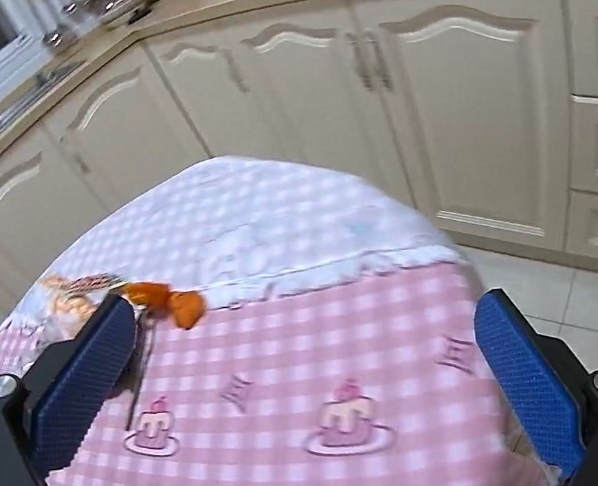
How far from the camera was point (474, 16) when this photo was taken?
590 millimetres

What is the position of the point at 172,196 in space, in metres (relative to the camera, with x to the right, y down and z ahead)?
(-0.156, -0.055, 0.508)

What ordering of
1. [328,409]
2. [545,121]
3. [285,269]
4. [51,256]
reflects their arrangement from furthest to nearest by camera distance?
[51,256]
[545,121]
[285,269]
[328,409]

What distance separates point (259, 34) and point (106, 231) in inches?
25.10

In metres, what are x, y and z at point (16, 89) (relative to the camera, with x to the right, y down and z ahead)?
(-1.146, -0.567, 1.353)

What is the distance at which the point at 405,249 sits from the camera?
0.318 meters

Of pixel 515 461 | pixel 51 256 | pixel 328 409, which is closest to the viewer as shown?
pixel 515 461

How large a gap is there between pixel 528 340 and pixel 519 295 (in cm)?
102.8

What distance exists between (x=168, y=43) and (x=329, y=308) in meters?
1.128

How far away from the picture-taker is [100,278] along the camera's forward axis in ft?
1.359

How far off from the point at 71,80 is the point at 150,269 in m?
0.966

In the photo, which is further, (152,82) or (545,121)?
(152,82)

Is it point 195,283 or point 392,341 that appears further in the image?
point 195,283

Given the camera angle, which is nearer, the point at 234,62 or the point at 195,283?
the point at 195,283

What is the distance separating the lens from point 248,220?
16.52 inches

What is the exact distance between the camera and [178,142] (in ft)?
4.646

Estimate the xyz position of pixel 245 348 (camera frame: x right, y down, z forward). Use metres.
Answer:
(-0.041, 0.082, 0.320)

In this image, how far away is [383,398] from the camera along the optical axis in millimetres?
252

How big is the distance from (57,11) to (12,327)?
1571 millimetres

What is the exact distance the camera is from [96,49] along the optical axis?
1.260m

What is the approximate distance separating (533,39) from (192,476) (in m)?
0.731

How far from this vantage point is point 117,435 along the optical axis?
303mm

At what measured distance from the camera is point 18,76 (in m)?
1.375
